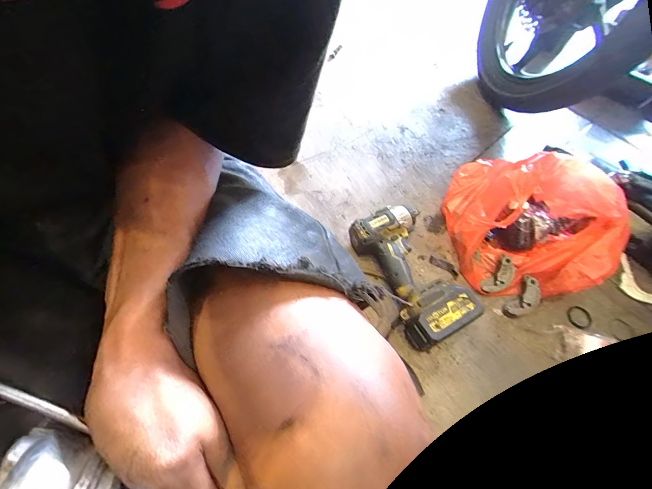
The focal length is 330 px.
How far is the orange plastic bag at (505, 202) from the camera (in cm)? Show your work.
Edge pixels: (442, 214), (630, 215)
Physical size ≈ 36.5 cm
Size in pixels = √((630 − 442)² + (215 − 214)²) = 188 px
Distance from the camera = focal length × physical size ÷ size in pixels = 330 × 36.5 ÷ 188 = 64.1 cm
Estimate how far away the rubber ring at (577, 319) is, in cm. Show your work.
Edge pixels: (566, 318), (592, 318)
Physical size ≈ 4.7 cm
Size in pixels = 592 − 566 = 26 px
Distance from the camera = focal length × physical size ÷ size in pixels = 330 × 4.7 ÷ 26 = 59.7 cm
